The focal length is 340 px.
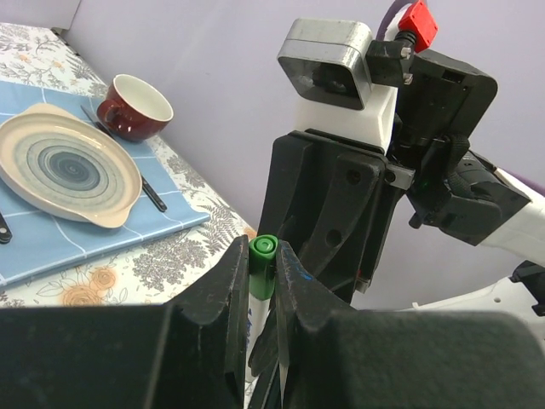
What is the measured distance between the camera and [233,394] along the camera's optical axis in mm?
77

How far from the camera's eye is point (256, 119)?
2.181 ft

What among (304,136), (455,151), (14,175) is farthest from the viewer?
(14,175)

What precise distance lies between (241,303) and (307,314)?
0.026 m

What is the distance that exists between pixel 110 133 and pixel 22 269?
0.305 meters

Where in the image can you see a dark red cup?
(134, 106)

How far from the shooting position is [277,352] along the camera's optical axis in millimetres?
175

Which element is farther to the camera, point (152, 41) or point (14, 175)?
point (152, 41)

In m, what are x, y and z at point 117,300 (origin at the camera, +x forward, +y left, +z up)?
(0.394, 0.177, -0.110)

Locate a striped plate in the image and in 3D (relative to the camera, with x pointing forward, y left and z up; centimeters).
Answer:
(64,170), at (44.5, 27.1, 4.9)

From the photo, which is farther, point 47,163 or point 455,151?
point 47,163

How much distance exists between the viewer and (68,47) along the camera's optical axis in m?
0.661

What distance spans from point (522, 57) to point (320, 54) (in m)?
0.537

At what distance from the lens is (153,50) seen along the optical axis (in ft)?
2.219

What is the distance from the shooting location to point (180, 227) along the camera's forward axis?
0.526m

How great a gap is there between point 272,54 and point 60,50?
409mm

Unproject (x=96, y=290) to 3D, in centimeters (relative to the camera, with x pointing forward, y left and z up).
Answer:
(38.3, 19.6, -9.6)

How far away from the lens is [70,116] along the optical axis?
0.495 metres

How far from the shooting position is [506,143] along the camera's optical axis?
21.78 inches
